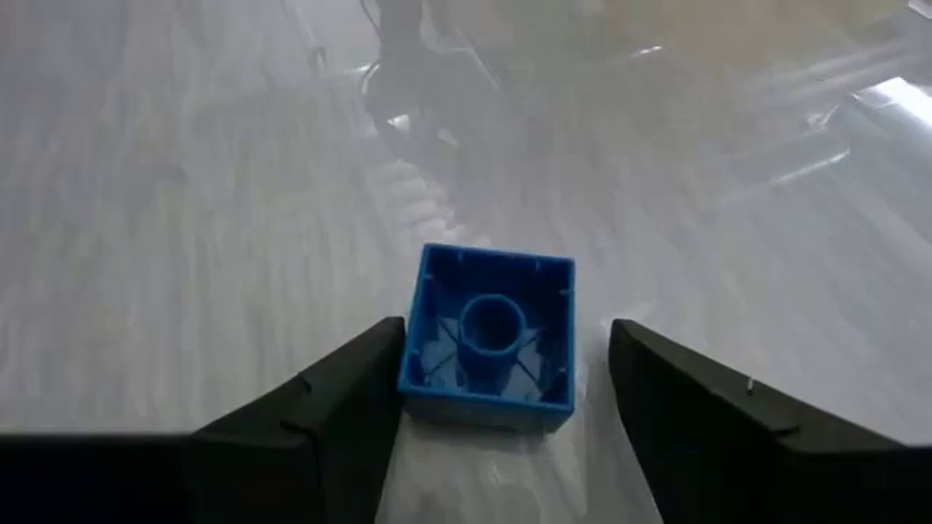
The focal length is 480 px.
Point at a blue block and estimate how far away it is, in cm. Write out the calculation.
Position in the image: (487, 361)
Edge pixels: (482, 424), (501, 252)
Span in pixels = √((501 - 482)² + (424 - 252)²) = 173 px
Actual span ≈ 3.6 cm
Distance from the camera = focal length × actual span / span in pixels = 480 × 3.6 / 173 = 10.0 cm
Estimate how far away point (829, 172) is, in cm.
15.2
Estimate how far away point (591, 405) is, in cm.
11.3
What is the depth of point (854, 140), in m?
0.159
